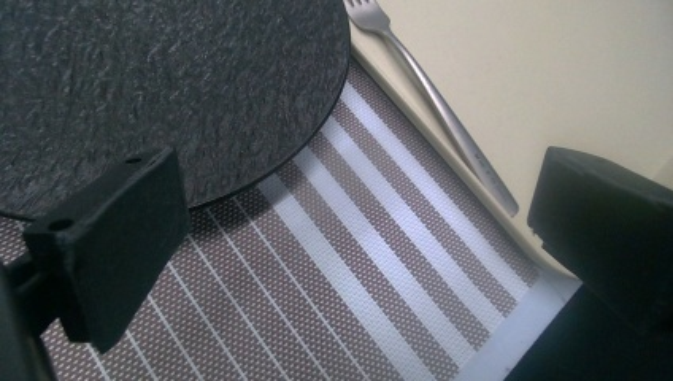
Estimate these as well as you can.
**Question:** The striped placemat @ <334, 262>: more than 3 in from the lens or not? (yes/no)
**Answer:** yes

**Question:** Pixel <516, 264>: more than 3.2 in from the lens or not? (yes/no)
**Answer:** yes

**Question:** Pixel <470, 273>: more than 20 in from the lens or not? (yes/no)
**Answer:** no

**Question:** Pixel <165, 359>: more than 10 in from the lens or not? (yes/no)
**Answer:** no

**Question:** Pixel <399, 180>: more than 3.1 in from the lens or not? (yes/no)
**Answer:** yes

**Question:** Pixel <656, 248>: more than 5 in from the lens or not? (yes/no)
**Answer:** no

